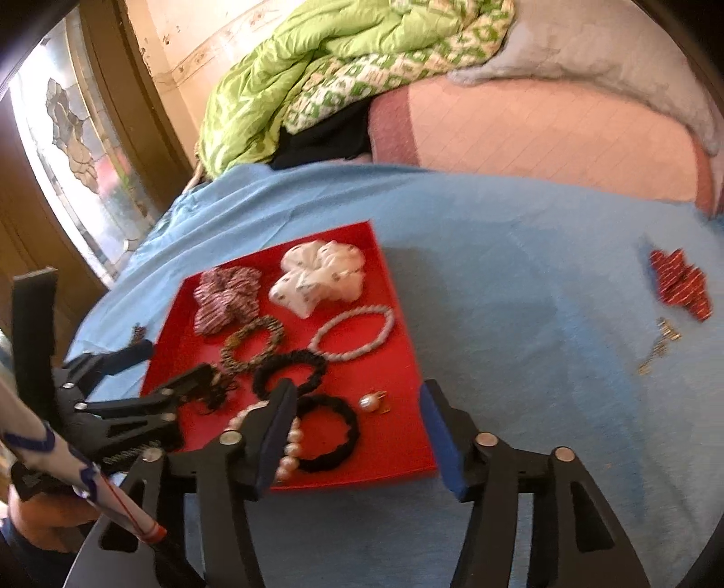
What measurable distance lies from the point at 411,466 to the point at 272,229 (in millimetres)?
362

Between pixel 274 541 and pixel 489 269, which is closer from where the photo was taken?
pixel 274 541

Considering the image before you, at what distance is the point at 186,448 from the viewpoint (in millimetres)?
181

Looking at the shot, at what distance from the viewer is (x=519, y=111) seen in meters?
0.315

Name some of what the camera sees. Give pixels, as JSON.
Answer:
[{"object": "pearl bracelet", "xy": [290, 446]}, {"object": "red bow", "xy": [679, 283]}]

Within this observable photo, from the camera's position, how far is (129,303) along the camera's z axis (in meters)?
0.361

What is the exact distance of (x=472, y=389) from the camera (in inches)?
6.75

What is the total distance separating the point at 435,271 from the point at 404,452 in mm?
168

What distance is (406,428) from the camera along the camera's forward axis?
0.538ft

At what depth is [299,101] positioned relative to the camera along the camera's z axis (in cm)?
47.8

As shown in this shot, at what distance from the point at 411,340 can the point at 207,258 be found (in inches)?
13.24

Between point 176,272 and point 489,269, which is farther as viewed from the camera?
point 176,272

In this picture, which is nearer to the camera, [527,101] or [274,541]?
[274,541]

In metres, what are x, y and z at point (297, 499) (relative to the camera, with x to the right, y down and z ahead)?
(-0.038, 0.120, 0.146)

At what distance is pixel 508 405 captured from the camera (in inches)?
6.12

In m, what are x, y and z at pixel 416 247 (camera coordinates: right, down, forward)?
(0.064, -0.069, 0.287)

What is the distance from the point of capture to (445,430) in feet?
0.265

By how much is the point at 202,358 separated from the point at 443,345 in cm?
22.4
